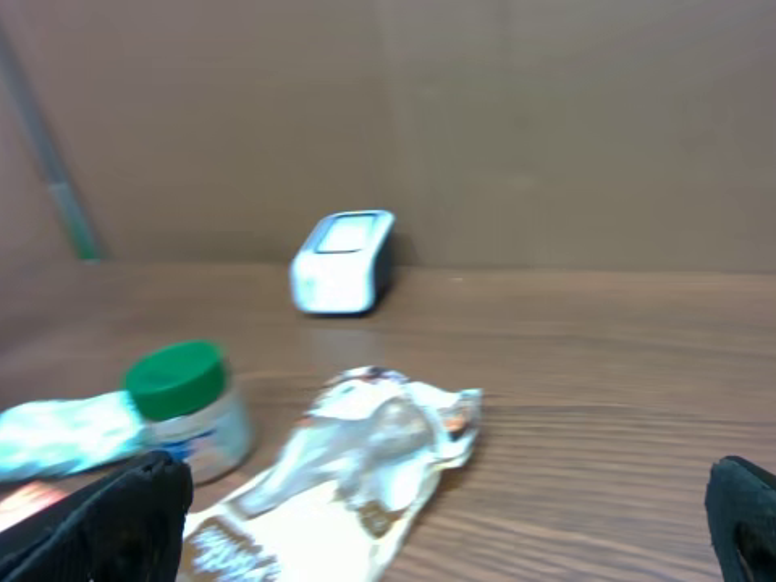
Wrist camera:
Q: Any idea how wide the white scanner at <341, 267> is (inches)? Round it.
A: Maybe 4 inches.
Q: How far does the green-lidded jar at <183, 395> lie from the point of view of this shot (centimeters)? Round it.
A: Roughly 34 centimeters.
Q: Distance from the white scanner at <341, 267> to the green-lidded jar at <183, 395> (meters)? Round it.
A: It comes to 0.25 meters.
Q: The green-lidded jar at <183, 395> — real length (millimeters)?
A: It comes to about 99 millimeters.
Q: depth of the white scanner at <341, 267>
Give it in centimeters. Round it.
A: 56 centimeters, roughly.
